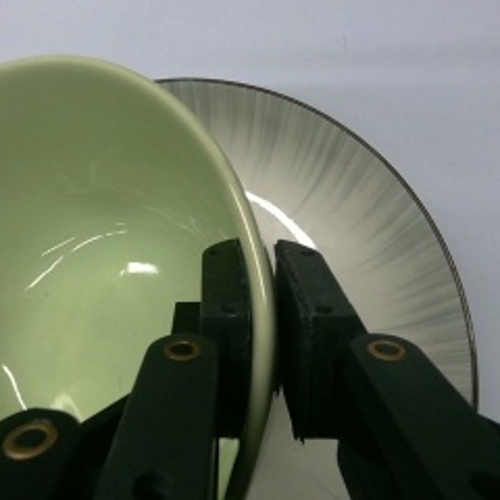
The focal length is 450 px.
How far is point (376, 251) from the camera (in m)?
0.139
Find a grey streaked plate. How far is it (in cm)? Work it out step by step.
Pixel: (332, 198)
Edge pixels: (179, 79), (469, 321)
Span in pixels = sqrt((469 - 179)^2 + (321 - 79)^2) = 378 px
Physical span: about 11.5 cm
Distance = focal length * physical span / span in pixels = 450 * 11.5 / 378 = 13.7 cm
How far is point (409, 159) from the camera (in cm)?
16.0
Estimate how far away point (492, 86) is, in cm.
16.2
